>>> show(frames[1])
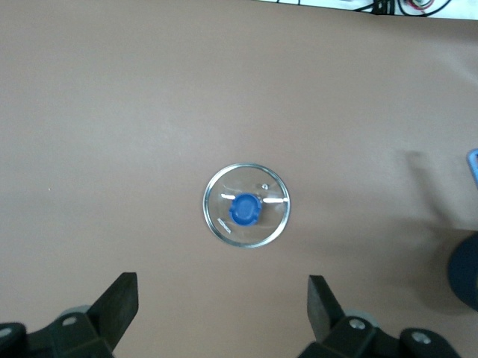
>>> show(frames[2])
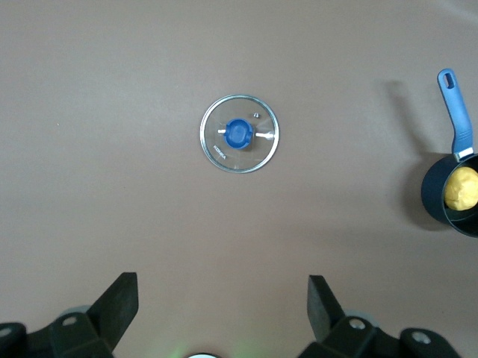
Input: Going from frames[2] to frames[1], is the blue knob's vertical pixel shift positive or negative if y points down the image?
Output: Positive
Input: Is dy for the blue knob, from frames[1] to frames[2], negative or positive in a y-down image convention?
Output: Negative
